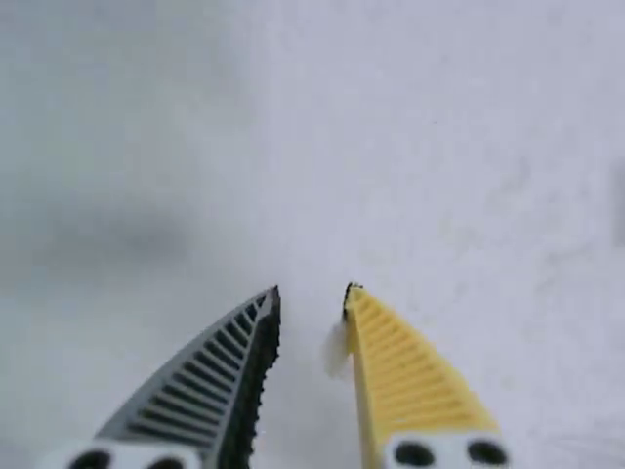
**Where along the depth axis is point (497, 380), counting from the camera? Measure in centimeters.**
About 22.8 cm from the camera.

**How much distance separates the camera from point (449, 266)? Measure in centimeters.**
20.0 cm, roughly.

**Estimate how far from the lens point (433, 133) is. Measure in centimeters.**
17.6 cm or so.

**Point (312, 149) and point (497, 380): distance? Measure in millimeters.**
Roughly 153 mm in a straight line.

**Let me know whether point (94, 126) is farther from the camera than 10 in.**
nope

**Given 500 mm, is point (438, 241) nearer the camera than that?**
yep

